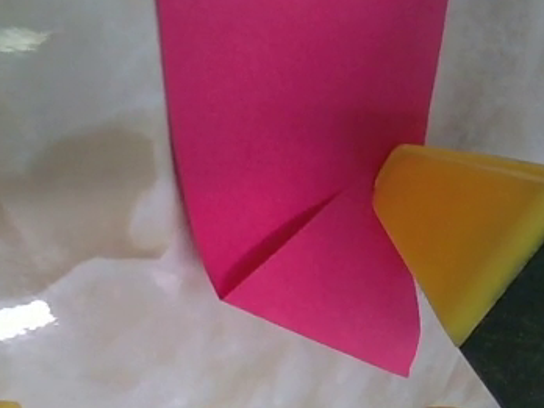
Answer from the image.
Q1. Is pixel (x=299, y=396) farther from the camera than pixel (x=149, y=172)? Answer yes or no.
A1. yes

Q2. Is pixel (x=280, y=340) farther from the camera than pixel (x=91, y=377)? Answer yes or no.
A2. yes

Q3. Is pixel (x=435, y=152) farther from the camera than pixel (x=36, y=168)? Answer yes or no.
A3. yes

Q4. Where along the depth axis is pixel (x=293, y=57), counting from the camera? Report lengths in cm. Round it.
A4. 13 cm

